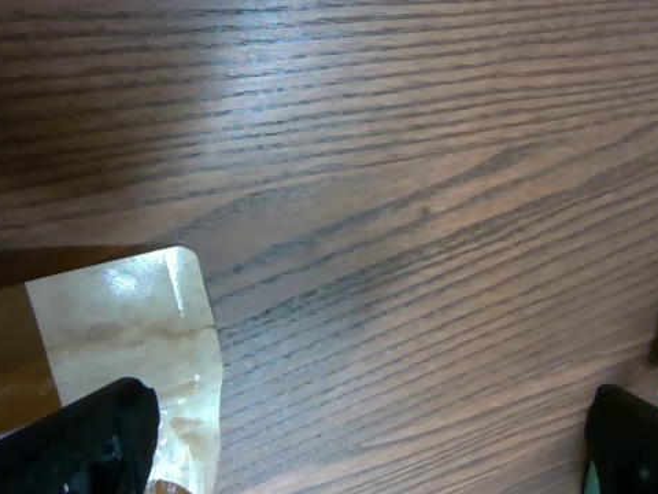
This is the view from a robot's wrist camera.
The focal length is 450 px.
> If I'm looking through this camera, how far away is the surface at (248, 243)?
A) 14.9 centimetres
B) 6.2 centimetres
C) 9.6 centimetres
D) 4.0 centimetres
A
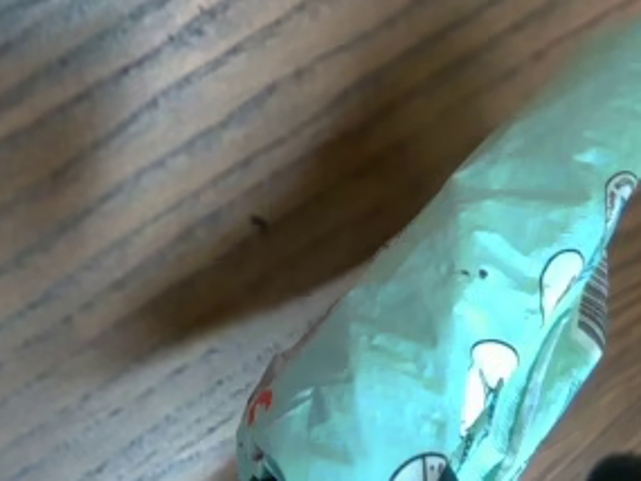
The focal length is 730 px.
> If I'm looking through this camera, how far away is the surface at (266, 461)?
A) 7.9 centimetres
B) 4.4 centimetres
A
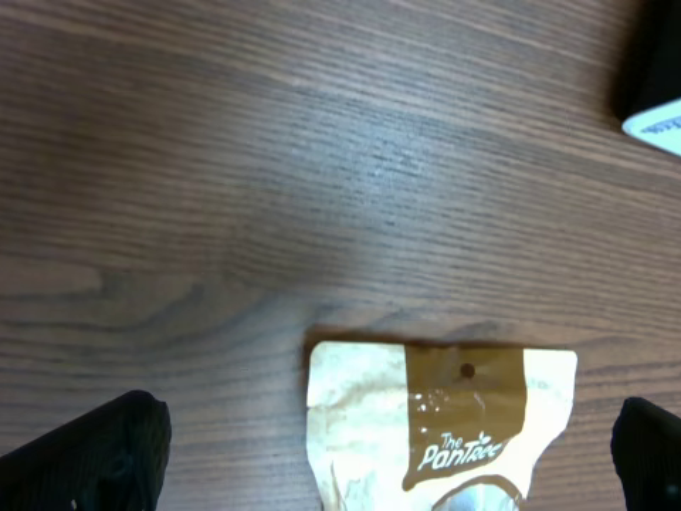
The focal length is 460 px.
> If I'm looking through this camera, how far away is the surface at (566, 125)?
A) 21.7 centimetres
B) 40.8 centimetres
A
